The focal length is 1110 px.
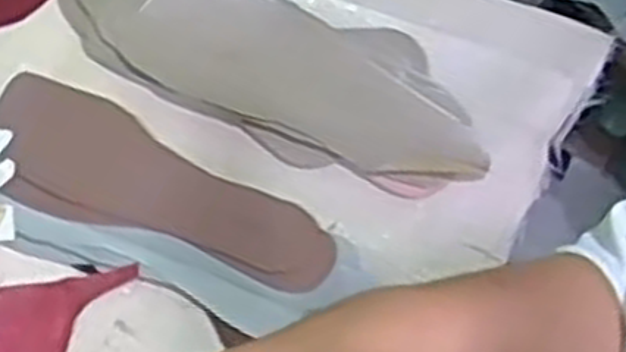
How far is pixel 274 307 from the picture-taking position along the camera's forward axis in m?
0.692

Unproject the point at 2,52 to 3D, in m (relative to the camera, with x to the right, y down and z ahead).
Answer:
(-0.227, -0.091, 0.789)

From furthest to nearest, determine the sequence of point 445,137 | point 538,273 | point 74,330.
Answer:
point 445,137 → point 74,330 → point 538,273

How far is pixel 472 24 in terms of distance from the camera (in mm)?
837

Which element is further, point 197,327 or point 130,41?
point 130,41

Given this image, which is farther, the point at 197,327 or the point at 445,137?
the point at 445,137

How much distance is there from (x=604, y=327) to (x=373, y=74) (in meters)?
0.385

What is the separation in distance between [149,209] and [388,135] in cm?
17.2

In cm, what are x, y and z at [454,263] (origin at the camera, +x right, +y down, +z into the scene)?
(9.1, 5.7, 74.1)

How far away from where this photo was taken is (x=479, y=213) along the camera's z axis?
29.71 inches

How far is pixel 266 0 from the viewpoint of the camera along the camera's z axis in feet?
2.658

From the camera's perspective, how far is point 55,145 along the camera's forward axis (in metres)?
0.739

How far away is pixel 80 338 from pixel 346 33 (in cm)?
29.7

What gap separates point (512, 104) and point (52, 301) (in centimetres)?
35.0

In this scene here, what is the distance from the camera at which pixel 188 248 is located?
2.304ft

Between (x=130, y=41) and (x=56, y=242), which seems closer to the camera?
(x=56, y=242)

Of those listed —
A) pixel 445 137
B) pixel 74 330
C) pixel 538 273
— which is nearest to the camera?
pixel 538 273

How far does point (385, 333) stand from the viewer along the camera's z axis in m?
0.328

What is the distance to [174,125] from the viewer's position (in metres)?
0.767

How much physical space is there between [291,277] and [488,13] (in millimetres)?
274

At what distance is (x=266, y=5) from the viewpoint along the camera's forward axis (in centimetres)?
80.7

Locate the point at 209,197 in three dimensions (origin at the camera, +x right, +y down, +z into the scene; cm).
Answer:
(-6.8, 1.4, 72.8)

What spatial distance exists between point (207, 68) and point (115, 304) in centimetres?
18.7
